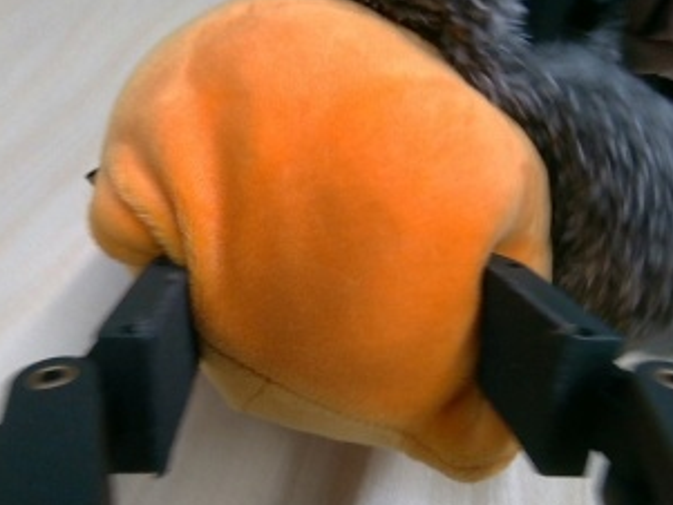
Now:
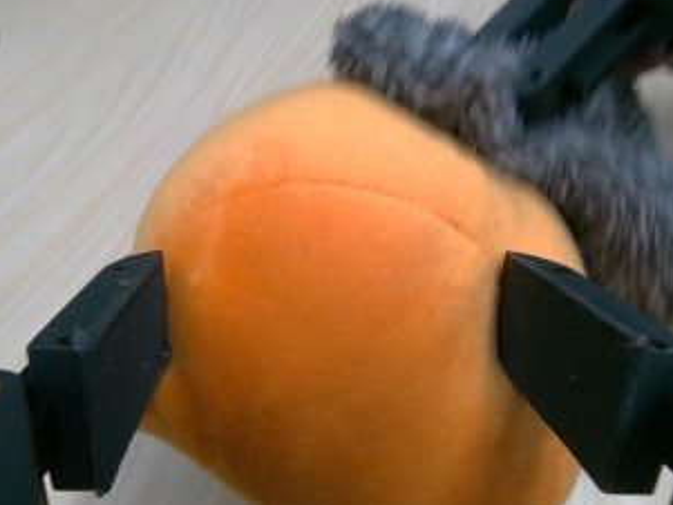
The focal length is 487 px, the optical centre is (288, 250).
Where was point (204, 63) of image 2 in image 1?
[105, 54]
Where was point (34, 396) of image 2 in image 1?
on the gripper
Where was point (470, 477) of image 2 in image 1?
out of view
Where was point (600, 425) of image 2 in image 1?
on the gripper
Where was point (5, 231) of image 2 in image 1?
out of view
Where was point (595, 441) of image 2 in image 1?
on the gripper
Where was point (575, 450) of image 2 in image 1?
on the gripper
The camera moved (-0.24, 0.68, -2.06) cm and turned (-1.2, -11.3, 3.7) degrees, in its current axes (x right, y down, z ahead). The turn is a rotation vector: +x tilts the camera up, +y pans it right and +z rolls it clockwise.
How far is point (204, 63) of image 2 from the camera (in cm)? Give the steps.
Match in image 1: (105, 54)
Lens distortion: small
With the camera's turn undone = (105, 54) rotated by (1.2, 11.3, -3.7) degrees = (195, 62)
Shift in x = 195 - 204 = -9 px, too small to triangulate
Depth ≈ 32.2 cm
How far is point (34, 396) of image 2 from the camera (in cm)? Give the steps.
Match in image 1: it moves with the camera, so can't triangulate
Depth ≈ 6.3 cm
